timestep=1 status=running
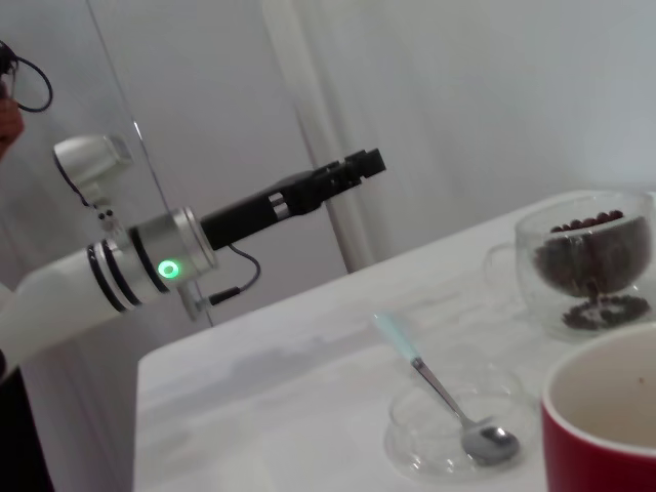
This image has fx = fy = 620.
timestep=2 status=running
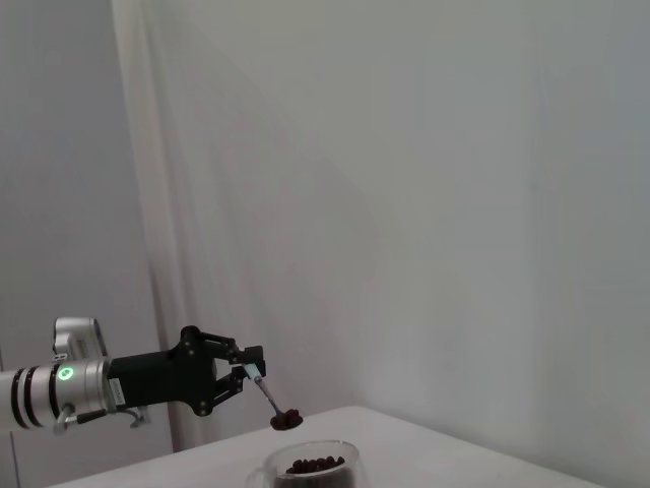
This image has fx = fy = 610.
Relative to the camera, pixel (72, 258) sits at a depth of 1.61 m.
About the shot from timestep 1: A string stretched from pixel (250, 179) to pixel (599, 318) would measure 1.27 m.
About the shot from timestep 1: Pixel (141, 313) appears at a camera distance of 1.54 m.
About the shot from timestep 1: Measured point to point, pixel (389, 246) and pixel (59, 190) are 0.80 m apart.
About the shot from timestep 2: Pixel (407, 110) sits 0.81 m from the camera.
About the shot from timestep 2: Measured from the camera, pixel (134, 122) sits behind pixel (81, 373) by 1.20 m.
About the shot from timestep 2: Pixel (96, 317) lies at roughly 1.64 m from the camera.
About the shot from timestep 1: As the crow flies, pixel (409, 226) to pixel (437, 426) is 1.03 m.
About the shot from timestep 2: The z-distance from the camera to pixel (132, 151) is 1.67 m.
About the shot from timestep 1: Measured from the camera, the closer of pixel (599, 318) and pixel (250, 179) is pixel (599, 318).
